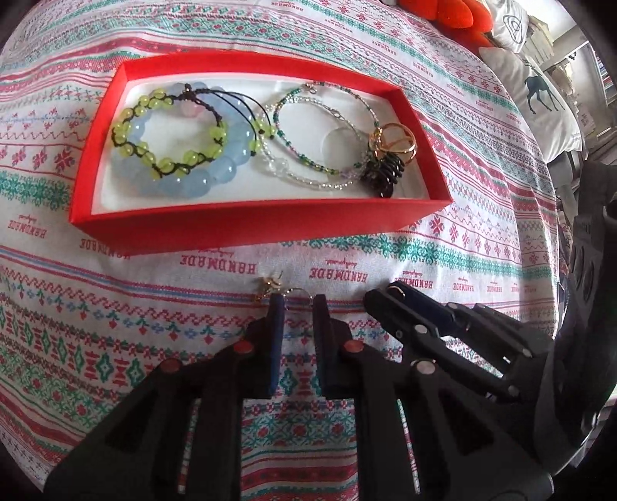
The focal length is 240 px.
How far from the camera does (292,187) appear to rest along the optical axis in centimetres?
10.6

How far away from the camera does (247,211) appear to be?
0.079 meters

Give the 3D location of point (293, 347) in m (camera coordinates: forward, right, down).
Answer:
(0.125, -0.003, 0.059)

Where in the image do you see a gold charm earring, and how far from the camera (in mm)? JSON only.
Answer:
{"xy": [268, 286], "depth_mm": 125}

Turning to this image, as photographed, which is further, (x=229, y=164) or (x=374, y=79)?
(x=374, y=79)

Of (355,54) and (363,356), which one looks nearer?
(363,356)

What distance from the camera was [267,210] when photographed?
0.081 metres

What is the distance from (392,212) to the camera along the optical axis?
112 mm

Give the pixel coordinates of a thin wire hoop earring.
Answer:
(296, 289)

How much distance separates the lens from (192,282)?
0.369 ft

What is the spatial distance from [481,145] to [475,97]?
3.94 inches

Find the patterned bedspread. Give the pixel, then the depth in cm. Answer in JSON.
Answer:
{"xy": [482, 215], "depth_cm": 21.7}

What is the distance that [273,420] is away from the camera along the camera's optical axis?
0.347ft

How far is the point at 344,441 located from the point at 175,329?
0.116m

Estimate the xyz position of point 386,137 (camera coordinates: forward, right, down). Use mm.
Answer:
(131, 55, -66)

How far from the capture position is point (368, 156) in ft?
0.389

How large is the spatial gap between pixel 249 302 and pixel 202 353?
38 millimetres

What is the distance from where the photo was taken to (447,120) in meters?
0.241

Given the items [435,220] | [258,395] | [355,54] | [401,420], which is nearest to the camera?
[401,420]

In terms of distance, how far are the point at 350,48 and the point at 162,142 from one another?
243 millimetres
